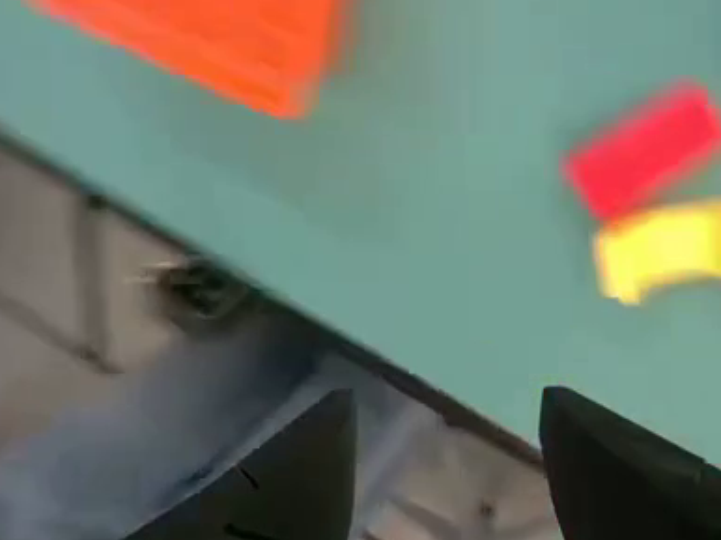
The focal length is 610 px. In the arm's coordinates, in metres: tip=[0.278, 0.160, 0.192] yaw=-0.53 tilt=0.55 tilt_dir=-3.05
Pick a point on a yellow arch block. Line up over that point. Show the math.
Yellow arch block: pixel (684, 243)
Going straight down, the gripper lands at: (649, 99)
Offset right in the image ≈ 0.029 m
Offset up in the image ≈ -0.054 m
Image right, in the arm's axes = (cos(yaw), sin(yaw)) = (cos(-0.53), sin(-0.53)) = (0.863, -0.506)
Image up, in the arm's axes = (-sin(yaw), cos(yaw)) = (0.506, 0.863)
Move = offset right · image right + offset up · image up = 0.029 · (0.863, -0.506) + (-0.054) · (0.506, 0.863) = (-0.002, -0.061) m
Goal = tip + move = (0.278, 0.160) + (-0.002, -0.061) = (0.276, 0.099) m
Length of the move = √((-0.002)² + (-0.061)²) = 0.061 m
Lined up to begin with (within 0.02 m)? 0.061 ≥ 0.02, so no
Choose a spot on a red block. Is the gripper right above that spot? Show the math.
Red block: pixel (673, 135)
Going straight down, the gripper lands at: (649, 99)
Offset right in the image ≈ 0.013 m
Offset up in the image ≈ -0.010 m
Image right, in the arm's axes = (cos(yaw), sin(yaw)) = (cos(-0.53), sin(-0.53)) = (0.863, -0.506)
Image up, in the arm's axes = (-sin(yaw), cos(yaw)) = (0.506, 0.863)
Move = offset right · image right + offset up · image up = 0.013 · (0.863, -0.506) + (-0.010) · (0.506, 0.863) = (0.006, -0.015) m
Goal = tip + move = (0.278, 0.160) + (0.006, -0.015) = (0.284, 0.145) m
Length of the move = √(0.006² + (-0.015)²) = 0.016 m
Lined up (within 0.02 m)? 0.016 < 0.02, so yes
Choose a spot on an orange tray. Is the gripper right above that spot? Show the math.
Orange tray: pixel (241, 38)
Going straight down, the gripper lands at: (649, 99)
Offset right in the image ≈ -0.190 m
Offset up in the image ≈ 0.007 m
Image right, in the arm's axes = (cos(yaw), sin(yaw)) = (cos(-0.53), sin(-0.53)) = (0.863, -0.506)
Image up, in the arm's axes = (-sin(yaw), cos(yaw)) = (0.506, 0.863)
Move = offset right · image right + offset up · image up = -0.190 · (0.863, -0.506) + 0.007 · (0.506, 0.863) = (-0.160, 0.102) m
Goal = tip + move = (0.278, 0.160) + (-0.160, 0.102) = (0.118, 0.262) m
Length of the move = √((-0.160)² + 0.102²) = 0.190 m
Lined up (within 0.02 m)? 0.190 ≥ 0.02, so no
